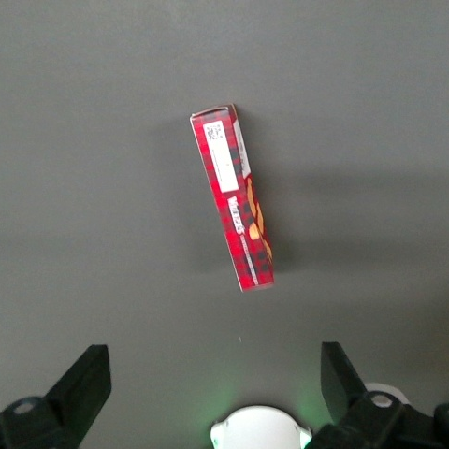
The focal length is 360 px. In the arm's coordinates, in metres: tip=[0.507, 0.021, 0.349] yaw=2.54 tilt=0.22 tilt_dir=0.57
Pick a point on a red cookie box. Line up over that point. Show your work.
Red cookie box: pixel (234, 196)
Going straight down, the gripper lands at: (247, 192)
Gap right in the picture ≈ -0.014 m
Gap up in the picture ≈ -0.003 m
Picture right, in the arm's axes = (cos(yaw), sin(yaw)) = (cos(2.54), sin(2.54)) = (-0.824, 0.566)
Picture up, in the arm's axes = (-sin(yaw), cos(yaw)) = (-0.566, -0.824)
Move = gap right × picture right + gap up × picture up = -0.014 × (-0.824, 0.566) + (-0.003) × (-0.566, -0.824) = (0.013, -0.005) m
Goal = tip + move = (0.507, 0.021) + (0.013, -0.005) = (0.520, 0.016) m
Distance to move = √(0.013² + (-0.005)²) = 0.014 m
Lined up before the move (within 0.02 m)? 0.014 < 0.02, so yes
